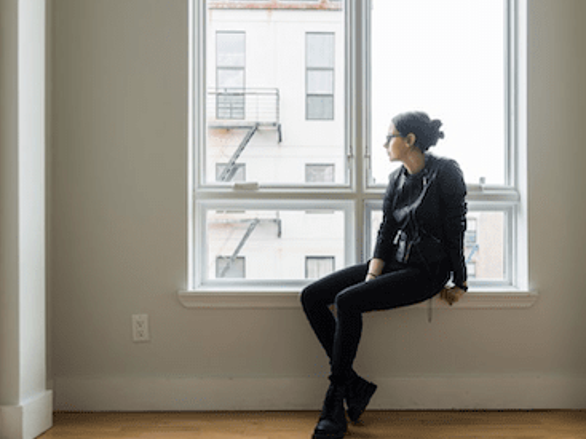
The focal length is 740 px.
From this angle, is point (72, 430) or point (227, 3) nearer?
point (72, 430)

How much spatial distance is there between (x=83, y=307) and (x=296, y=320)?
0.98 meters

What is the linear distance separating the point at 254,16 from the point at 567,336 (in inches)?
84.1

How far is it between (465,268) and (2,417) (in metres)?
1.96

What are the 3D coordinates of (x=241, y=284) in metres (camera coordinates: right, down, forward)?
(-0.24, 0.32, 3.58)

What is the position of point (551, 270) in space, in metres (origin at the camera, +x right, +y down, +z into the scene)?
(1.21, 0.24, 3.36)

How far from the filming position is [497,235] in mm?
3563

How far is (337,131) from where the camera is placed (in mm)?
3626

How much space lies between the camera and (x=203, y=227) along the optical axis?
11.9 ft

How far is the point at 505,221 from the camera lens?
356 cm

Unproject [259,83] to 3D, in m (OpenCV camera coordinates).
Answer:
(-0.16, -0.65, 3.64)

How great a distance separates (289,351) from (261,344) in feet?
0.45

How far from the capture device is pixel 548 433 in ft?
9.43

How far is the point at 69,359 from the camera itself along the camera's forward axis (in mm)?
3458

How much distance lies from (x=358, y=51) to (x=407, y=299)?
127 centimetres

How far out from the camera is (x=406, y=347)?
3375 millimetres

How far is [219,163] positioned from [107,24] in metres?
0.79

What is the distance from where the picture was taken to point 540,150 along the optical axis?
3408 millimetres

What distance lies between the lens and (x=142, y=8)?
3526mm
